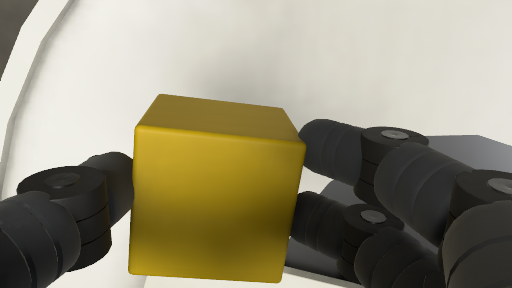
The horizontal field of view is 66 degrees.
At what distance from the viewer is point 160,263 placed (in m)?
0.149

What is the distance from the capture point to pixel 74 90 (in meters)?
0.371

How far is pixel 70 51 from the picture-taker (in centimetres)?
36.0

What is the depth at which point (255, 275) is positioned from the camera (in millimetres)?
155

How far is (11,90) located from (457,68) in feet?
1.380

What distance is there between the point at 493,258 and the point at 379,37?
13.36 inches

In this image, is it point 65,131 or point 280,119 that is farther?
point 65,131

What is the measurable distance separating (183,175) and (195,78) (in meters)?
0.250

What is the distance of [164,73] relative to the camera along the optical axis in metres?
0.372

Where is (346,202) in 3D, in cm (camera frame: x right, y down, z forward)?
(9.9, 6.4, 43.2)

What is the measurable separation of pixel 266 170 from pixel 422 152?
5.2 cm

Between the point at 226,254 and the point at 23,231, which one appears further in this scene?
the point at 226,254

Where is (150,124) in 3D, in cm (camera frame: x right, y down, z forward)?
(-3.6, -0.7, 13.5)

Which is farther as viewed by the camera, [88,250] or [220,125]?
[220,125]

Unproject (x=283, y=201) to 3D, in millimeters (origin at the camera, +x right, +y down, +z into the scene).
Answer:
(10, 21, 145)

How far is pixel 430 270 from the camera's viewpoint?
11.1cm

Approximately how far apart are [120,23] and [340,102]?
0.220 meters

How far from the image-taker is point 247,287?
0.424 metres

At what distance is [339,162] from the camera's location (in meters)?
0.132

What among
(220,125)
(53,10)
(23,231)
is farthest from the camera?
(53,10)

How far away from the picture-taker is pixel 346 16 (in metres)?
0.367

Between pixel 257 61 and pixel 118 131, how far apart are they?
0.498 feet

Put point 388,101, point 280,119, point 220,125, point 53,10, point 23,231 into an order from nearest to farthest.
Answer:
point 23,231, point 220,125, point 280,119, point 53,10, point 388,101
